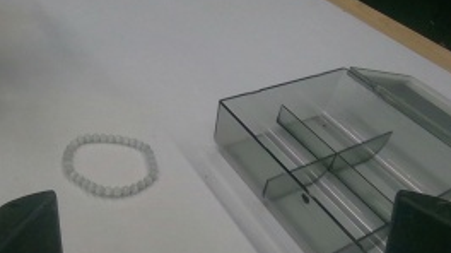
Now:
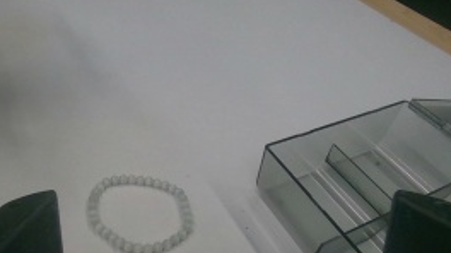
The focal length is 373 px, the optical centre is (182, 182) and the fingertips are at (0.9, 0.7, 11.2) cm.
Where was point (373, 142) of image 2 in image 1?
[319, 107]
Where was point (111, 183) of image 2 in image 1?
[85, 141]
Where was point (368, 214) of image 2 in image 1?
[308, 159]
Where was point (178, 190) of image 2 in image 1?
[145, 145]
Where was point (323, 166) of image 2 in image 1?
[275, 126]
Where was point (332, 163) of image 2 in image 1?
[282, 122]
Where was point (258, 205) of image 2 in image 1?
[217, 158]
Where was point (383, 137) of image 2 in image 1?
[328, 102]
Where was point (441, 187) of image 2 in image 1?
[372, 138]
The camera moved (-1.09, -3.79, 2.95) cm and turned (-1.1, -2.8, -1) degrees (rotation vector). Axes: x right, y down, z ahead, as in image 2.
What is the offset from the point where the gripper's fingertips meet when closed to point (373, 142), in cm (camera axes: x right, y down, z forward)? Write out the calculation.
In image 1: (319, 107)
Lens distortion: small
Corrected for the turn = (319, 107) rotated by (1.1, 2.8, 1) degrees = (342, 101)
Shift in y = 101 - 142 = -41 px
Pixels from centre = 101 - 182 = -81 px
Depth = (focal length * move down - pixels from centre * move ahead) / shift = (373 * (-3.79) - (-81) * 2.95) / (-41) = (-1413.67 - (-238.95)) / (-41) = -1174.72 / (-41) = 28.7 cm
Right of the camera = (x - centre x) * depth / focal length = (373 - 182) * 28.7 / 373 = 14.7 cm
Down from the camera = (y - centre y) * depth / focal length = (142 - 182) * 28.7 / 373 = -3.1 cm
Offset = (right, down, depth) - fingertips = (14.7, -3.1, 28.7) - (0.9, 0.7, 11.2) = (13.8, -3.8, 17.5) cm
Would the fingertips close on that exact spot? no
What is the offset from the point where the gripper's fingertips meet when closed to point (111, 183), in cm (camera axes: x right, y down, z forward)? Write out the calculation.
In image 1: (85, 141)
Lens distortion: small
Corrected for the turn = (85, 141) rotated by (1.1, 2.8, 1) degrees = (105, 133)
Shift in y = 133 - 183 = -50 px
Pixels from centre = 133 - 182 = -49 px
Depth = (focal length * move down - pixels from centre * move ahead) / shift = (373 * (-3.79) - (-49) * 2.95) / (-50) = (-1413.67 - (-144.55)) / (-50) = -1269.12 / (-50) = 25.4 cm
Right of the camera = (x - centre x) * depth / focal length = (111 - 182) * 25.4 / 373 = -4.8 cm
Down from the camera = (y - centre y) * depth / focal length = (183 - 182) * 25.4 / 373 = 0.1 cm
Offset = (right, down, depth) - fingertips = (-4.8, 0.1, 25.4) - (0.9, 0.7, 11.2) = (-5.7, -0.6, 14.2) cm
Would the fingertips close on that exact spot? no
